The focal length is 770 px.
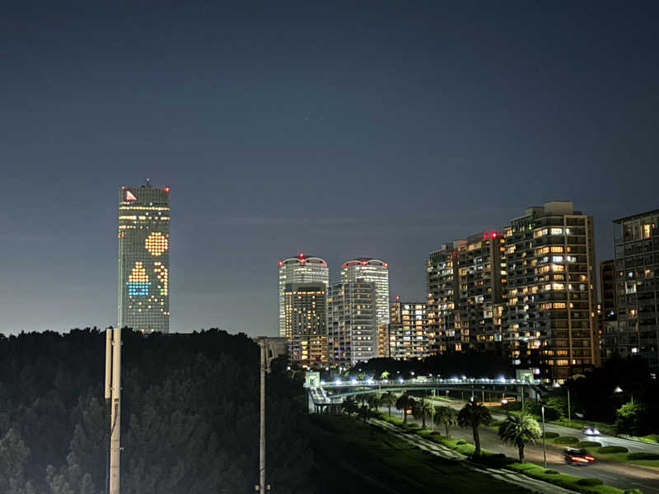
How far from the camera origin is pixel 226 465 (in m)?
66.9

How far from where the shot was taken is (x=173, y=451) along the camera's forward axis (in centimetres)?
6159

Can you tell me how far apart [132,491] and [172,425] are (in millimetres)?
7932

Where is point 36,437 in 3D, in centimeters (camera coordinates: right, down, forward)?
(-2678, 1744, 7069)

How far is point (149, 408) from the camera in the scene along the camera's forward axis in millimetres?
63281

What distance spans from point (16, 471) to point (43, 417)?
14850 millimetres

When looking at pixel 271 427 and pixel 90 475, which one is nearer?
pixel 90 475

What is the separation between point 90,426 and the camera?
198 feet

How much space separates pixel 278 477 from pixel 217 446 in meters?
5.93

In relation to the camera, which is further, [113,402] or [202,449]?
[202,449]

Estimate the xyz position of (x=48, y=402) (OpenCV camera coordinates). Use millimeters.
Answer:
(-28411, 15682, 78062)

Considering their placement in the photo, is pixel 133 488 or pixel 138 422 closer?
pixel 133 488

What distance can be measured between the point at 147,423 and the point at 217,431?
43.0ft

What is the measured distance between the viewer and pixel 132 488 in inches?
2199

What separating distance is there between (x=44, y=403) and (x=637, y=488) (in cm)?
5993

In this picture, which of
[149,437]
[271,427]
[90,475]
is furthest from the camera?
[271,427]

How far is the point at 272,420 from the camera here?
7744 cm

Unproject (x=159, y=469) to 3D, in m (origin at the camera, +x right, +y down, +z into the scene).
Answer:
(-12.50, 16.38, 56.81)

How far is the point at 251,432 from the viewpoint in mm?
72000

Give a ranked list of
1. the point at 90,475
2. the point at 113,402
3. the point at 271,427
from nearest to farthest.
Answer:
the point at 113,402
the point at 90,475
the point at 271,427

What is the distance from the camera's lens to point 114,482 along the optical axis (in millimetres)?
22688

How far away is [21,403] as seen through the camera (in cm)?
7838

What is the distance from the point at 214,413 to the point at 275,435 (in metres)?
8.68
